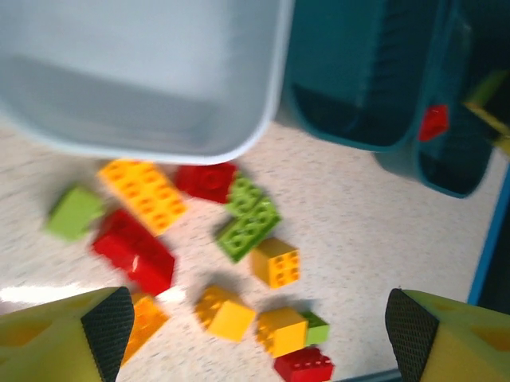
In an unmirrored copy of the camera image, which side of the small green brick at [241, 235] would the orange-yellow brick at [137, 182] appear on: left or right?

left

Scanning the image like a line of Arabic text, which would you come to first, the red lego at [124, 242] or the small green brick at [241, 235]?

the small green brick

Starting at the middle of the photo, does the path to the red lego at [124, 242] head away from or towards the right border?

away from

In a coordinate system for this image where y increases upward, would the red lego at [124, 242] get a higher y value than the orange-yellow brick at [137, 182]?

no

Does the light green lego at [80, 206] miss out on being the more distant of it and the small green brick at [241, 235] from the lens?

yes

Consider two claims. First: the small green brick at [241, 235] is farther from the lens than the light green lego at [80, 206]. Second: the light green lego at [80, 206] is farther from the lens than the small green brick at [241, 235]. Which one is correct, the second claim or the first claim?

the first claim

